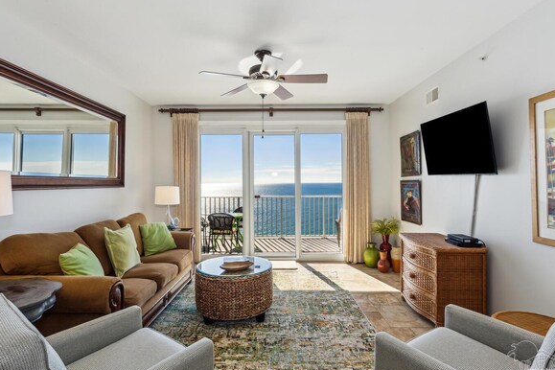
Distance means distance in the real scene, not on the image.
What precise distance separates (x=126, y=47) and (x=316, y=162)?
314 centimetres

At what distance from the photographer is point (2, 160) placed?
6.89 ft

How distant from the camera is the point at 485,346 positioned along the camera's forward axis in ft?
4.75

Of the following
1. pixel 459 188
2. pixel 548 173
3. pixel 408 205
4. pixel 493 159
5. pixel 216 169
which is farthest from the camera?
pixel 216 169

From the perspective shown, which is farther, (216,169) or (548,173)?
(216,169)

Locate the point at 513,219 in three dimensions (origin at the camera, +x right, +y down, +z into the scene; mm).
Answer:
(1920, 284, 2293)

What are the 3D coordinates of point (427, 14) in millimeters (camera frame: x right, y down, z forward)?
(1169, -1324, 2155)

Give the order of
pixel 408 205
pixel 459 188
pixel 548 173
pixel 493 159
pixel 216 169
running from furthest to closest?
pixel 216 169, pixel 408 205, pixel 459 188, pixel 493 159, pixel 548 173

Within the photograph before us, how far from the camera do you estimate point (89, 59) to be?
288 cm

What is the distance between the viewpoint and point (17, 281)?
1.77 meters

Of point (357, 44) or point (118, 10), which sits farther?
point (357, 44)

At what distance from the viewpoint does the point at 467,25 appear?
2306mm

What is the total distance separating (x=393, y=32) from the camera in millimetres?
2410

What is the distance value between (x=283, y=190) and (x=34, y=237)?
3366 millimetres

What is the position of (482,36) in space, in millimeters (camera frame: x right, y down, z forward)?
(1833, -1326, 2487)

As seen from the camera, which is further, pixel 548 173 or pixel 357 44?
pixel 357 44

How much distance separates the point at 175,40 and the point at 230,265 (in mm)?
2151

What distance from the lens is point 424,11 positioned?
6.95ft

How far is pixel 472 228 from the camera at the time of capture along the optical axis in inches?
108

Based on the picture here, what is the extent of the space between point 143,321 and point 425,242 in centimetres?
266

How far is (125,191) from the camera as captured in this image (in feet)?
12.5

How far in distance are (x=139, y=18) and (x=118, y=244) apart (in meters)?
2.01

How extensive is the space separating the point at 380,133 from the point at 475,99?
1.96m
